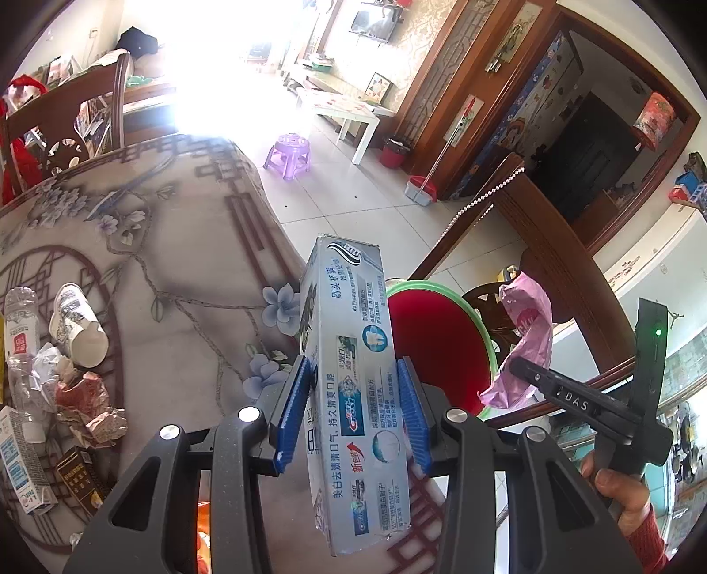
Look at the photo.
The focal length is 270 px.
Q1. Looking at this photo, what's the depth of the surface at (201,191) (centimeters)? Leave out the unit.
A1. 35.6

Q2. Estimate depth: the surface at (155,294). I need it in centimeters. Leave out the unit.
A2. 25.0

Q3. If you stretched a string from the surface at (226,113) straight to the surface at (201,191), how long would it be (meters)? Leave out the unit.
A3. 2.517

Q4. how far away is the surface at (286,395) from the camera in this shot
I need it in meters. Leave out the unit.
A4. 0.088

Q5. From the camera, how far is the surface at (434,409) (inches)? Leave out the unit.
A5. 3.2

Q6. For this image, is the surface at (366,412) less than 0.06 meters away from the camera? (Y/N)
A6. N.

